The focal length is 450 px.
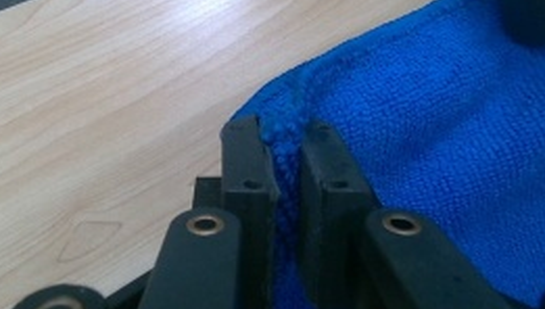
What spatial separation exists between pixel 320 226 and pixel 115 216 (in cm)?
15.6

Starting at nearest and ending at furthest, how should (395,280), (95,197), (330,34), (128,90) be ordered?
(395,280)
(95,197)
(128,90)
(330,34)

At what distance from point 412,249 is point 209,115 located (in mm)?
196

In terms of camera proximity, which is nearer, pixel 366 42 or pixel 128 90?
pixel 366 42

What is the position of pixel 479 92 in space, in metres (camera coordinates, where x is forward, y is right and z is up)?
(0.126, 0.055, 0.017)

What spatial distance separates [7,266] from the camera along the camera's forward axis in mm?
191

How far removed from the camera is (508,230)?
130mm

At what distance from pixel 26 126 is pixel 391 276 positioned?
23.0 centimetres

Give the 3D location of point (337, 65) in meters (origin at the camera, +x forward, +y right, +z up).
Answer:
(0.112, 0.016, 0.022)

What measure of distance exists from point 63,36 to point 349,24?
18.8 centimetres

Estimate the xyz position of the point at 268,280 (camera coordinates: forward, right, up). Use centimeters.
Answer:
(8.1, -0.1, -2.2)

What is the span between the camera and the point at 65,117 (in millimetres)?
239

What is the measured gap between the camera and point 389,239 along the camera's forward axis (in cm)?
6.7

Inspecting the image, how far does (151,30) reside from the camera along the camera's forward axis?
0.285 meters

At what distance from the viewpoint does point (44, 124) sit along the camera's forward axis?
235 mm

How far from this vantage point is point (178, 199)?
8.59 inches

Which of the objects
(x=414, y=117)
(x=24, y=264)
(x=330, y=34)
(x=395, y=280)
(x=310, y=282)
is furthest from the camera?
(x=330, y=34)

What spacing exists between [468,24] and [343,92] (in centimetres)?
4.7

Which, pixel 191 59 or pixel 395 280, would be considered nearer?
pixel 395 280

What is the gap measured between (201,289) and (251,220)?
2.2 centimetres

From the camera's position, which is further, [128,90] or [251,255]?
[128,90]

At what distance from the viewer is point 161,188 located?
0.221 m

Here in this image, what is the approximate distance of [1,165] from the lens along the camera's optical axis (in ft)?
0.715
